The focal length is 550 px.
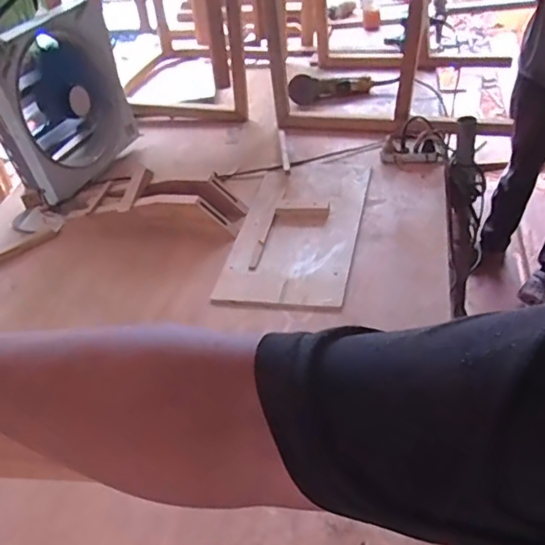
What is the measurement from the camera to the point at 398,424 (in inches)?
8.68

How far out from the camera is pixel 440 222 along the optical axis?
1296 millimetres

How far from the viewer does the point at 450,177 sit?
1397mm

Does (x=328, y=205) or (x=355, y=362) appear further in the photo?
(x=328, y=205)

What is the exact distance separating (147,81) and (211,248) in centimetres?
118.0

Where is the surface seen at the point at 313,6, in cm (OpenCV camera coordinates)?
(16.2, -104.0, 223.9)

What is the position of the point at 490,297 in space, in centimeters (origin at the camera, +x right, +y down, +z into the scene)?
(86.8, 10.1, 215.0)

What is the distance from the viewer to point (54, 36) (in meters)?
1.528

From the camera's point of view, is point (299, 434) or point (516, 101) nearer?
point (299, 434)

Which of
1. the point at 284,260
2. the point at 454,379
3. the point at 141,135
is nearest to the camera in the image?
the point at 454,379

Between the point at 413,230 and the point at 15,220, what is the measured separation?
1051mm

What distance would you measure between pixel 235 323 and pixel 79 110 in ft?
2.618

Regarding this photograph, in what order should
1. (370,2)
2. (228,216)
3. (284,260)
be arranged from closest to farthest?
(284,260), (228,216), (370,2)

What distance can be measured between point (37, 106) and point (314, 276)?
906mm

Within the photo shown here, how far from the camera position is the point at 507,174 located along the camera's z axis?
82.57 inches

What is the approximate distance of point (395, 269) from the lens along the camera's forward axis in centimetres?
115.7

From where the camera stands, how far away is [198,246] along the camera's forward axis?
51.91 inches

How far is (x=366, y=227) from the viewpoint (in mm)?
1340

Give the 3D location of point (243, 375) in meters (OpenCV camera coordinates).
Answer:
(-0.014, 0.049, 0.256)

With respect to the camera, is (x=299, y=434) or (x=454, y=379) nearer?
(x=454, y=379)

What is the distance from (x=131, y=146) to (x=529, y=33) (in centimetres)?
124.9

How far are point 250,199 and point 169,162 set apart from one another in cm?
41.3

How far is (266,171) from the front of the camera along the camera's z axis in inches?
61.12
